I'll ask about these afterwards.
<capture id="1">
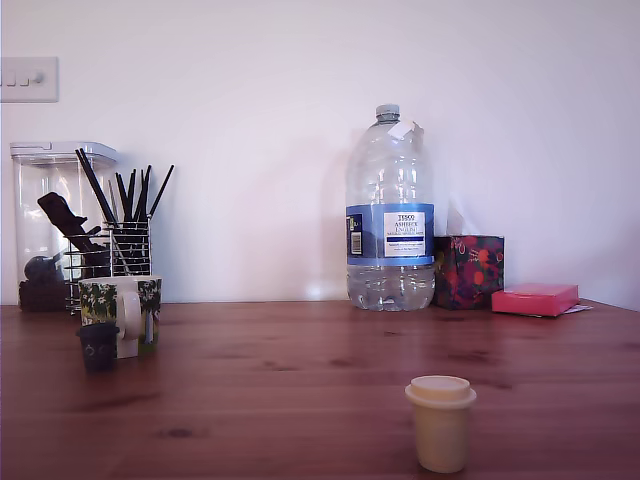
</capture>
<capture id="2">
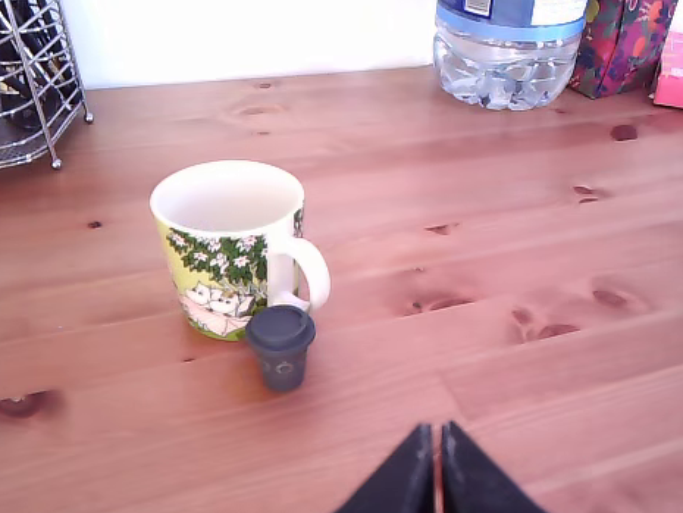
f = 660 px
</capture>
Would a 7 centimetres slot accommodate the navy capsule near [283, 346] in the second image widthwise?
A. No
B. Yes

B

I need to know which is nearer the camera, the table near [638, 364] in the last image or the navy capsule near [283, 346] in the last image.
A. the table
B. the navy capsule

B

